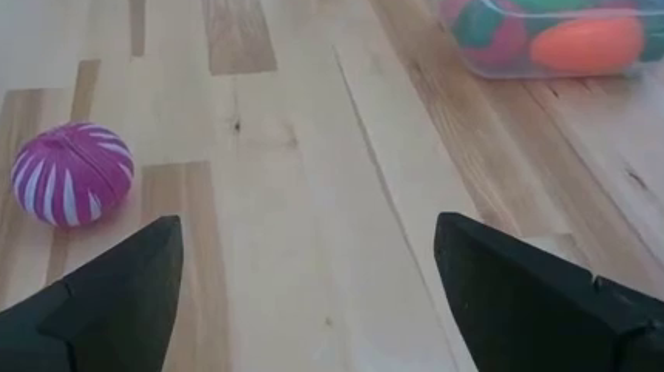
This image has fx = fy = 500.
Give the horizontal offset in the image from the fingertips to the purple ball. In centimetres, please. Use a full sentence.
The TCP must translate sideways to align with the purple ball, by 9.7 centimeters to the left.
What distance separates the purple ball from the camera? In centimetres, please. Use a full sentence.
The estimated depth of the purple ball from the camera is 22.9 centimeters.
